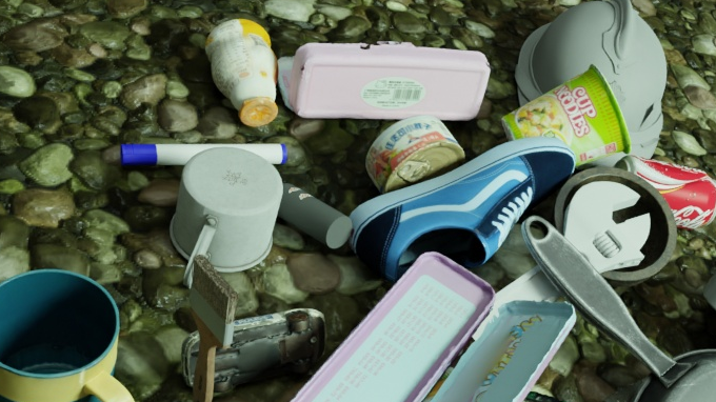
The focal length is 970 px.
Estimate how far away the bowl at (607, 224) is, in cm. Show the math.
Edges: (573, 174), (663, 267)
Physical span ≈ 12.4 cm
Span in pixels = √((663 − 573)² + (267 − 174)²) = 129 px
Depth = focal length × physical span / span in pixels = 970 × 12.4 / 129 = 93.2 cm
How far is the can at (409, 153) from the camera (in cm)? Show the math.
Edges: (367, 170), (456, 140)
Physical span ≈ 8.7 cm
Span in pixels = √((456 − 367)² + (170 − 140)²) = 94 px
Depth = focal length × physical span / span in pixels = 970 × 8.7 / 94 = 89.8 cm
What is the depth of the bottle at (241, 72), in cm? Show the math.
Edges: (231, 19), (259, 126)
Physical span ≈ 10.6 cm
Span in pixels = √((259 − 231)² + (126 − 19)²) = 111 px
Depth = focal length × physical span / span in pixels = 970 × 10.6 / 111 = 92.6 cm
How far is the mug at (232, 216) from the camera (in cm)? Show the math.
Edges: (225, 147), (225, 273)
Physical span ≈ 10.2 cm
Span in pixels = 273 − 147 = 126 px
Depth = focal length × physical span / span in pixels = 970 × 10.2 / 126 = 78.5 cm
